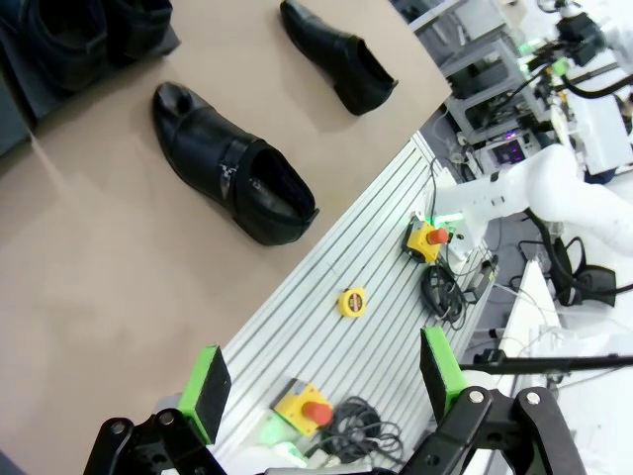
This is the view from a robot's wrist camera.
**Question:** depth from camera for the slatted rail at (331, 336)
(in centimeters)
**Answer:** 70.9 cm

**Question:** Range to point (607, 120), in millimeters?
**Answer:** 1809 mm

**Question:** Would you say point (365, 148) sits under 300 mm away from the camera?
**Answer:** no

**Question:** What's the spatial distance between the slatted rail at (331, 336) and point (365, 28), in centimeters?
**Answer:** 69.4 cm

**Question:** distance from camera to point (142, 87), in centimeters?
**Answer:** 42.2 cm

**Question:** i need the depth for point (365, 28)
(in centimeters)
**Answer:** 73.2 cm

